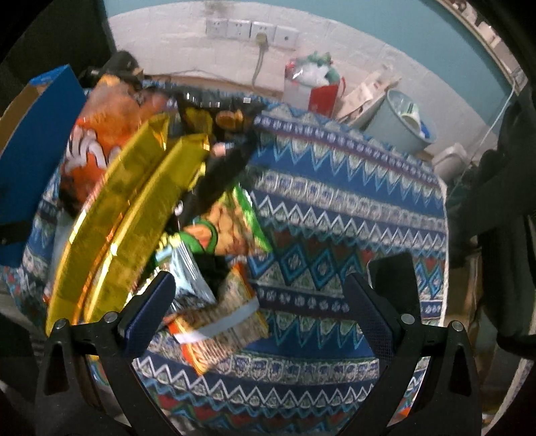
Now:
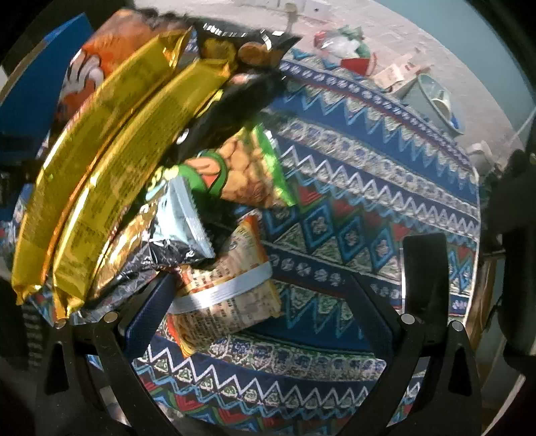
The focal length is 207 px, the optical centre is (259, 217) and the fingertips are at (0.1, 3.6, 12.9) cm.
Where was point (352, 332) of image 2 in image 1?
[333, 343]
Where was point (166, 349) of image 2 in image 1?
[182, 371]
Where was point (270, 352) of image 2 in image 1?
[265, 365]
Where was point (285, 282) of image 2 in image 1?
[271, 310]
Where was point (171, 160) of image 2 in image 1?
[172, 228]
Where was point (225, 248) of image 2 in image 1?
[221, 291]
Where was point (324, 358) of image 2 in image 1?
[311, 366]
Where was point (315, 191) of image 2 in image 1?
[289, 234]
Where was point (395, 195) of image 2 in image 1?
[360, 226]
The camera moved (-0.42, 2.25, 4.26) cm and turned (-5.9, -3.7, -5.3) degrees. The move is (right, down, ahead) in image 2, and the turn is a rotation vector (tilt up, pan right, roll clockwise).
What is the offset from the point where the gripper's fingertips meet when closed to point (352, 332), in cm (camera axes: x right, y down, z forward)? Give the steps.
In image 1: (333, 343)
Lens distortion: too large to triangulate
Estimated depth ~ 15.3 cm
Right of the camera ~ 8.5 cm
Down from the camera ~ 10.4 cm
From the fingertips = (right, down, depth) - fingertips = (8.5, 10.4, 15.3) - (0.1, 3.6, 12.9) = (8.4, 6.8, 2.4) cm
Between the fingers? no
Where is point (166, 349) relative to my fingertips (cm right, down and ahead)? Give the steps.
In image 1: (182, 371)
Lens distortion: too large to triangulate
Estimated depth ~ 12.4 cm
Right of the camera ~ -7.2 cm
Down from the camera ~ 10.2 cm
From the fingertips = (right, down, depth) - fingertips = (-7.2, 10.2, 12.4) - (0.1, 3.6, 12.9) = (-7.3, 6.6, -0.5) cm
Between the fingers? no
